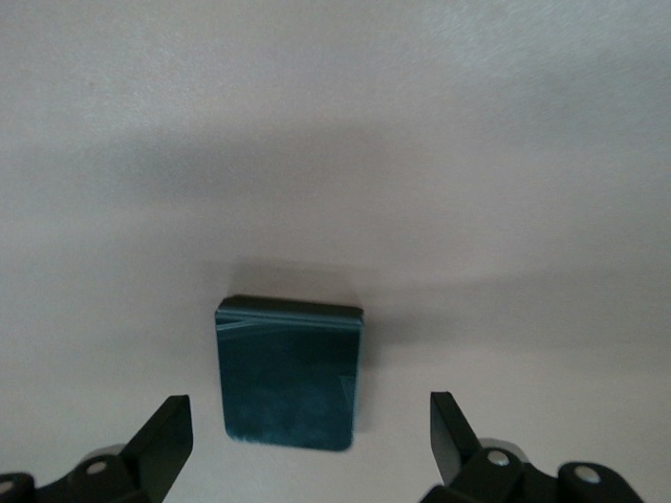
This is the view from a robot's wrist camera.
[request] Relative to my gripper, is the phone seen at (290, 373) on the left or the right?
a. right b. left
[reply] b
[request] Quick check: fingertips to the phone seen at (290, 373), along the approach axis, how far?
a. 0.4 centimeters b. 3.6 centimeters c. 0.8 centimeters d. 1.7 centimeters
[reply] b
